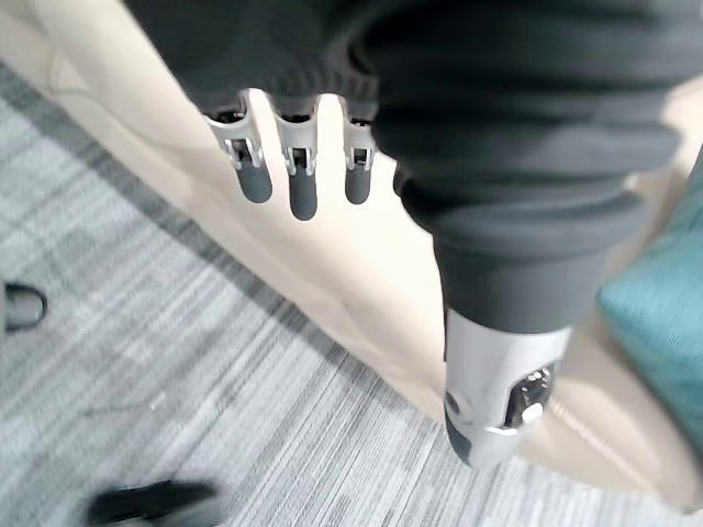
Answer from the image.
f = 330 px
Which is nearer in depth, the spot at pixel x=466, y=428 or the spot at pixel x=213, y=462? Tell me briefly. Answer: Should be the spot at pixel x=466, y=428.
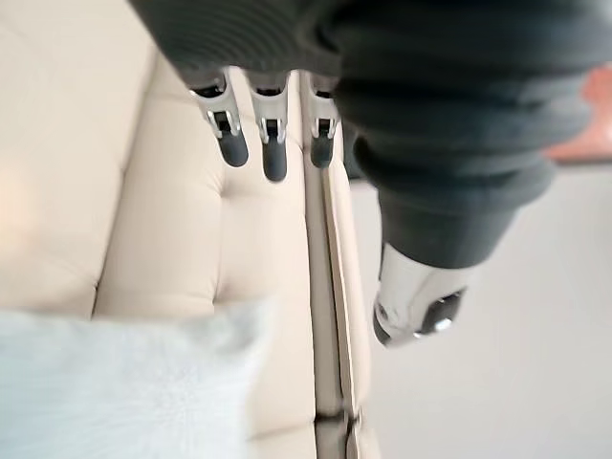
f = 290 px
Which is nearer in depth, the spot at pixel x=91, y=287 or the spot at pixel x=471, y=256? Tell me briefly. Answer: Should be the spot at pixel x=471, y=256.
